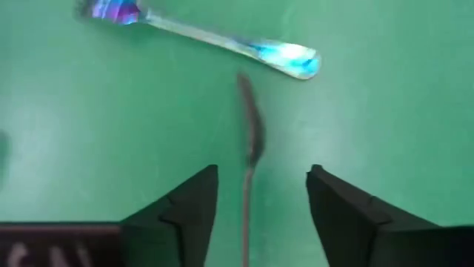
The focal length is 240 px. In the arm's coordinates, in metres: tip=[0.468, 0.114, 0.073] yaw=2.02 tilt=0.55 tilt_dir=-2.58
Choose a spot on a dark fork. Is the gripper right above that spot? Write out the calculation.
Dark fork: at (249, 151)
Going straight down, the gripper lands at: (261, 177)
Offset right in the image ~ -0.008 m
Offset up in the image ~ 0.018 m
Image right, in the arm's axes = (cos(yaw), sin(yaw)) = (cos(2.02), sin(2.02)) = (-0.434, 0.901)
Image up, in the arm's axes = (-sin(yaw), cos(yaw)) = (-0.901, -0.434)
Move = offset right * image right + offset up * image up = -0.008 * (-0.434, 0.901) + 0.018 * (-0.901, -0.434) = (-0.013, -0.015) m
New position = tip + move = (0.468, 0.114) + (-0.013, -0.015) = (0.455, 0.099) m
Distance to move = sqrt((-0.013)**2 + (-0.015)**2) = 0.01985 m
Lined up (within 0.02 m)? 0.01985 < 0.02, so yes
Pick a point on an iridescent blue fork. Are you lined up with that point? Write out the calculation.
Iridescent blue fork: at (215, 38)
Going straight down, the gripper lands at: (261, 177)
Offset right in the image ~ -0.035 m
Offset up in the image ~ 0.108 m
Image right, in the arm's axes = (cos(yaw), sin(yaw)) = (cos(2.02), sin(2.02)) = (-0.434, 0.901)
Image up, in the arm's axes = (-sin(yaw), cos(yaw)) = (-0.901, -0.434)
Move = offset right * image right + offset up * image up = -0.035 * (-0.434, 0.901) + 0.108 * (-0.901, -0.434) = (-0.082, -0.078) m
New position = tip + move = (0.468, 0.114) + (-0.082, -0.078) = (0.386, 0.036) m
Distance to move = sqrt((-0.082)**2 + (-0.078)**2) = 0.113 m
Lined up (within 0.02 m)? 0.113 >= 0.02, so no
